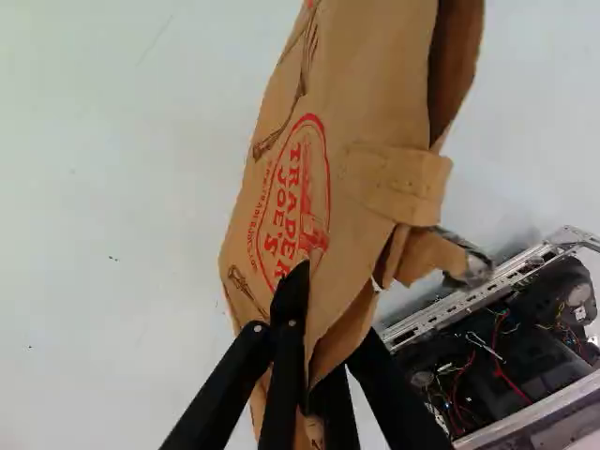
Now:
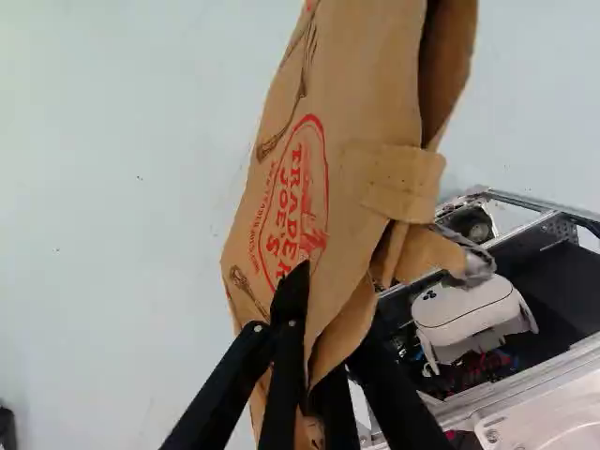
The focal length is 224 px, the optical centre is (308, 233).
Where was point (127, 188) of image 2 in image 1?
[101, 272]
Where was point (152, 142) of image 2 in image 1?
[123, 212]
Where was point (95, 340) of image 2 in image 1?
[98, 430]
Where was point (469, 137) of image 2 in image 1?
[551, 162]
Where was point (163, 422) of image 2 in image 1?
out of view
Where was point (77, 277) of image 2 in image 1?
[62, 373]
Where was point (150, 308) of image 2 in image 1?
[156, 396]
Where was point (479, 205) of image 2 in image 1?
[573, 256]
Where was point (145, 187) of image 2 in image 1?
[125, 269]
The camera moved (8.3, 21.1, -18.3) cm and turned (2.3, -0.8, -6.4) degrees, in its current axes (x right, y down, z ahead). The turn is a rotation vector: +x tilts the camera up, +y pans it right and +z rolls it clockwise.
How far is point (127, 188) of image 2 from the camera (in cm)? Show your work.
Same point in image 1: (101, 272)
Lens distortion: small
Corrected for the turn = (101, 272) rotated by (-2.3, 0.8, 6.4) degrees = (102, 258)
Parallax in y = 258 - 188 = 70 px
Pixels from centre = 258 - 233 = 25 px
Depth = (focal length * move down - pixels from centre * move ahead) / parallax = (224 * 21.1 - 25 * (-18.3)) / 70 = (4726.4 - (-457.5)) / 70 = 5183.9 / 70 = 74.1 cm
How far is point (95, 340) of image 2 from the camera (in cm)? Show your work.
Same point in image 1: (98, 430)
Lens distortion: too large to triangulate
Depth by eye: about 97.1 cm
